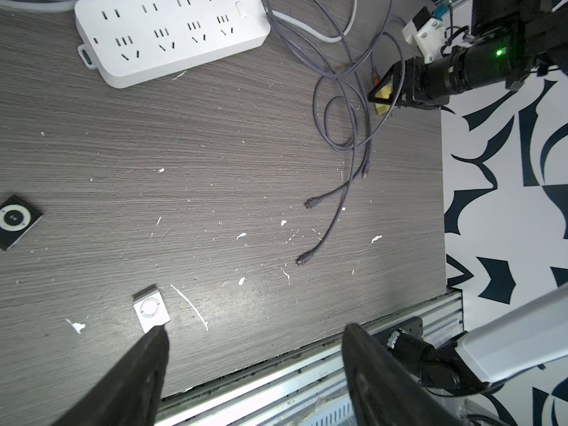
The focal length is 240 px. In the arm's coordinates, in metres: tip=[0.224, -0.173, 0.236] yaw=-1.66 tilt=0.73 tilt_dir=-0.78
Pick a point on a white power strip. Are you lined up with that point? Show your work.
White power strip: pixel (146, 39)
Where the gripper would land if it went straight down: (161, 262)
Offset right in the picture ≈ -0.025 m
Offset up in the picture ≈ 0.229 m
Picture right, in the arm's axes = (cos(yaw), sin(yaw)) = (cos(-1.66), sin(-1.66)) = (-0.089, -0.996)
Picture up, in the arm's axes = (-sin(yaw), cos(yaw)) = (0.996, -0.089)
Move = offset right × picture right + offset up × picture up = -0.025 × (-0.089, -0.996) + 0.229 × (0.996, -0.089) = (0.230, 0.005) m
Target = tip + move = (0.224, -0.173) + (0.230, 0.005) = (0.454, -0.168) m
Distance to move = √(0.230² + 0.005²) = 0.230 m
Lined up (within 0.02 m)? 0.230 ≥ 0.02, so no
